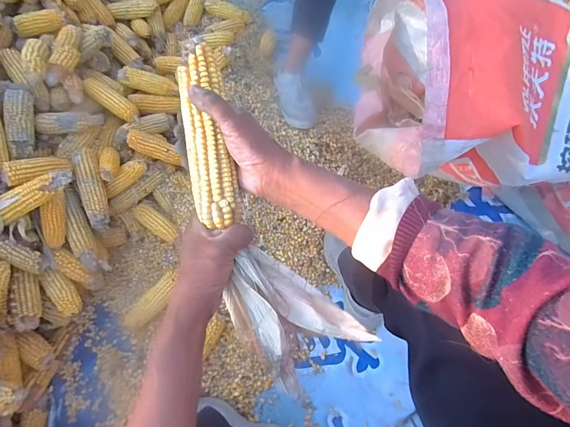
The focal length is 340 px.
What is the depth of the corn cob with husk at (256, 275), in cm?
33.3
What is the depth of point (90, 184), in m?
0.704
